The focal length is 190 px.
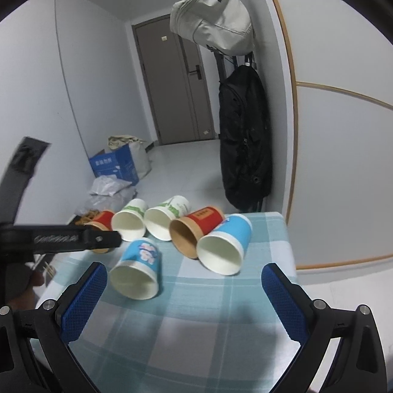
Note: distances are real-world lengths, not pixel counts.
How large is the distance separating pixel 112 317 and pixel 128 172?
1416 millimetres

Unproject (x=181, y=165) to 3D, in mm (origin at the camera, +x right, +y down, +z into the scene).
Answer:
(-150, -320, 1885)

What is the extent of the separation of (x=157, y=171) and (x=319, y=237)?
1.636 m

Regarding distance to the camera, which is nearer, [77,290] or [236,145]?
[77,290]

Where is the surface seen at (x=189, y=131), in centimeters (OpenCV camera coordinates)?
(-9.4, -94.3, 259.7)

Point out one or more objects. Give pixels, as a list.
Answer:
- white panelled wall [346,151]

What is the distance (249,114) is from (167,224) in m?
0.361

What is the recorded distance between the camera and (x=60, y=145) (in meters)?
1.060

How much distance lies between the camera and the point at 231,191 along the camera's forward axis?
604 millimetres

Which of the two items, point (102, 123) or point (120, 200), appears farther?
point (102, 123)

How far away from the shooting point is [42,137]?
2.896ft

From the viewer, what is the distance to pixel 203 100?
231.6 centimetres

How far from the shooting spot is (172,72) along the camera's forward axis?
213.9cm

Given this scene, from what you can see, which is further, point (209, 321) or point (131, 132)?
point (131, 132)

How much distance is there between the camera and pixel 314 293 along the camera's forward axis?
21.79 inches

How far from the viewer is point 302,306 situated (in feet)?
0.205

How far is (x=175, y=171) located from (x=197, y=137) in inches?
42.43

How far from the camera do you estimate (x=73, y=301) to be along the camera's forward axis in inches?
2.42
